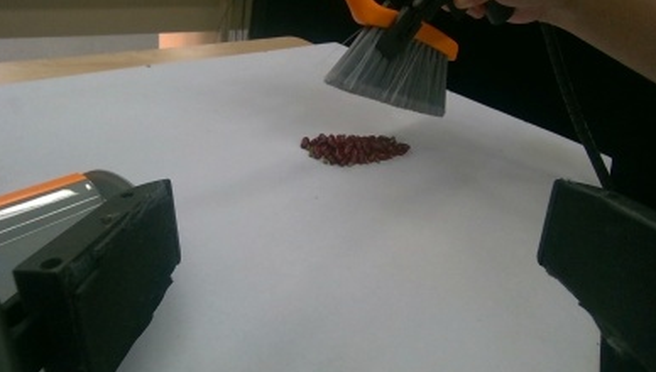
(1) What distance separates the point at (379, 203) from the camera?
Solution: The point at (379, 203) sits about 0.310 meters away.
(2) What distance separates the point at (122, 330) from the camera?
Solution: The point at (122, 330) sits about 0.066 meters away.
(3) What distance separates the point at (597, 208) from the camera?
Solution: The point at (597, 208) sits about 0.077 meters away.
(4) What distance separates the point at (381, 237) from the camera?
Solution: The point at (381, 237) sits about 0.275 meters away.
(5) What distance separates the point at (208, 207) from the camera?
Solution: The point at (208, 207) sits about 0.257 meters away.
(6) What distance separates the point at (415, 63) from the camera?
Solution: The point at (415, 63) sits about 0.339 meters away.
